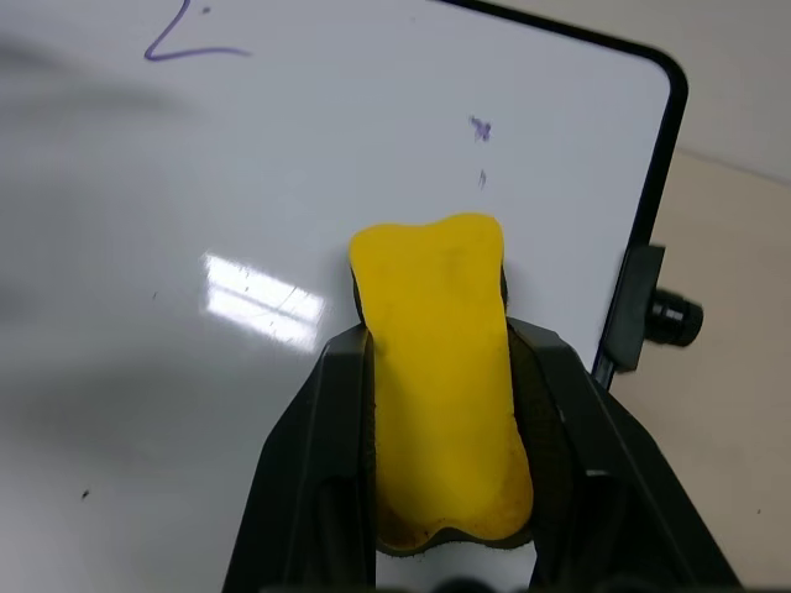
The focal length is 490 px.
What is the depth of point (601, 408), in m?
0.071
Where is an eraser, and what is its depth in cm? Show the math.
Location: (440, 371)
Endpoints: (426, 224), (457, 530)
Apparent size = √((457 − 426)² + (530 − 224)²) = 308 px
Physical size ≈ 6.3 cm
Depth = focal length × physical size ÷ apparent size = 490 × 6.3 ÷ 308 = 10.0 cm
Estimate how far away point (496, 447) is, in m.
0.084
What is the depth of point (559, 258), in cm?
13.3
